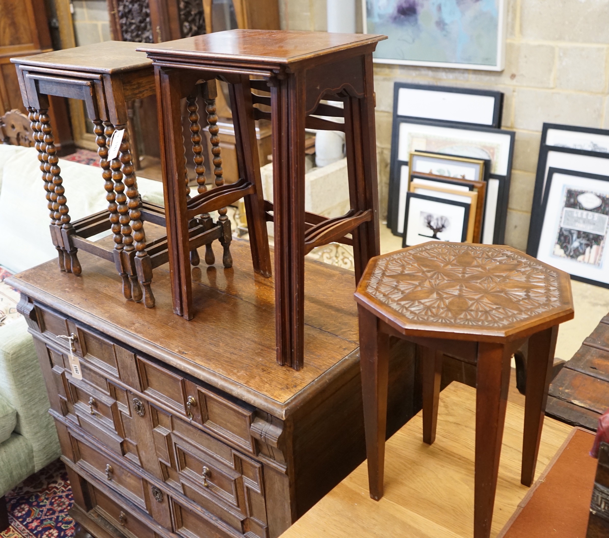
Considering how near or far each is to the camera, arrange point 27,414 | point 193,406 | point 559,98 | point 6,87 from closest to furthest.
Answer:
point 193,406 < point 27,414 < point 559,98 < point 6,87

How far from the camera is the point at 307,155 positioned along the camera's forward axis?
3.73m

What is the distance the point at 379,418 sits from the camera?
3.83 feet

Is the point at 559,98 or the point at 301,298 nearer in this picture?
the point at 301,298

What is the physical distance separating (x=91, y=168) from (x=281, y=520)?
206 centimetres

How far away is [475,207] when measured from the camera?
10.2ft

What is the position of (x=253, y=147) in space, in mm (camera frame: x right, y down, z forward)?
(-127, -305, 1524)

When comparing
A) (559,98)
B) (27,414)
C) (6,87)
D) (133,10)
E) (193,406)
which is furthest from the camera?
(6,87)

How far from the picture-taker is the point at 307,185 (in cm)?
326

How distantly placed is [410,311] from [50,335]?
3.99ft

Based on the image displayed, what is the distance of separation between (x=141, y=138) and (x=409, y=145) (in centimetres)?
257

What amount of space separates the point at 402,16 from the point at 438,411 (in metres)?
2.40

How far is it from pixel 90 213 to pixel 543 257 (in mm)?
2160

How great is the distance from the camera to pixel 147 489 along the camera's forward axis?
1741 millimetres

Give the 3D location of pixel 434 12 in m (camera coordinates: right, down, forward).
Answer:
(0.66, -1.30, 3.06)

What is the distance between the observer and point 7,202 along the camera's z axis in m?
3.02

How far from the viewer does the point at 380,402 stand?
1155 millimetres

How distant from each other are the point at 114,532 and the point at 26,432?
540 millimetres

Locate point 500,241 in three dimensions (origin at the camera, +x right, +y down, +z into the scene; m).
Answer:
(1.03, -0.14, 3.17)

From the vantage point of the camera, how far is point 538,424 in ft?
3.78

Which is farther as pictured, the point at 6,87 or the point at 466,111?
the point at 6,87

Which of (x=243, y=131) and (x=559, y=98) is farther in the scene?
(x=559, y=98)

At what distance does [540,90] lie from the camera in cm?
289
